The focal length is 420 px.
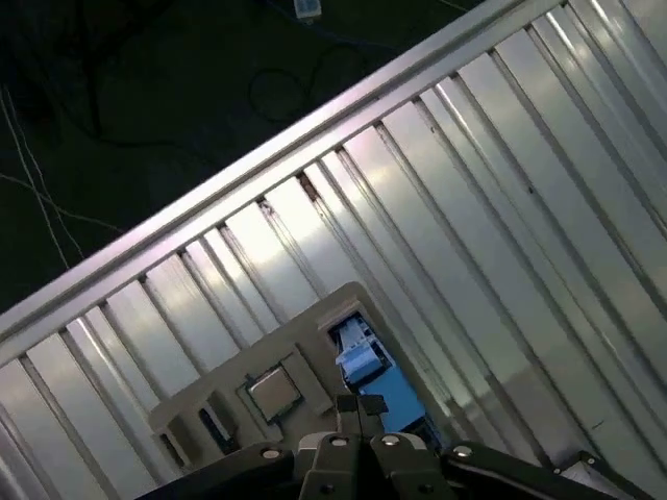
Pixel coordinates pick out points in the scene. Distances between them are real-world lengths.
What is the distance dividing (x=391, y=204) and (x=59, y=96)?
1.241 metres

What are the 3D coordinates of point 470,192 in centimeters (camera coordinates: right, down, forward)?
(12.1, -5.4, 35.7)

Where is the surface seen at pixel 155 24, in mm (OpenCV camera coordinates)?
(-505, -664, 1180)

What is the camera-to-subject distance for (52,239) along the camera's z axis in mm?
1171

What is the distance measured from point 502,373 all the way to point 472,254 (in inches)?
4.12

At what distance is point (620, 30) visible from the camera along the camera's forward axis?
0.363 metres

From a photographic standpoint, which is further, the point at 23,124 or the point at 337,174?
the point at 23,124

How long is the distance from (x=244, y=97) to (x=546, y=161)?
3.299 ft

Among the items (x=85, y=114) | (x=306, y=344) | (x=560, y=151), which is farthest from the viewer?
(x=85, y=114)

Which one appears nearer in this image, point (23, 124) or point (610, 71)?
point (610, 71)

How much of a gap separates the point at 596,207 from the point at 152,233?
384mm

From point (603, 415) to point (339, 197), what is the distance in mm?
295

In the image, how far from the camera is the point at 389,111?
14.17 inches

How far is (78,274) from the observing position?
0.346 meters

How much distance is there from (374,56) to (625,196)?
1.000 metres

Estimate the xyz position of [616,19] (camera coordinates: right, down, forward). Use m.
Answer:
(0.254, -0.209, 0.364)

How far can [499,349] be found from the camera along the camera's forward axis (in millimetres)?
352

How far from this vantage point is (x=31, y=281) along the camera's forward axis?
3.836 ft

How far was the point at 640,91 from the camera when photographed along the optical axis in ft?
1.187

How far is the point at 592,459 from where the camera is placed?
334 millimetres

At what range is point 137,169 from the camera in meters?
1.177

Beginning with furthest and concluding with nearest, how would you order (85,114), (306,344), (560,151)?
1. (85,114)
2. (560,151)
3. (306,344)

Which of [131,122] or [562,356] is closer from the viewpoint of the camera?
[562,356]
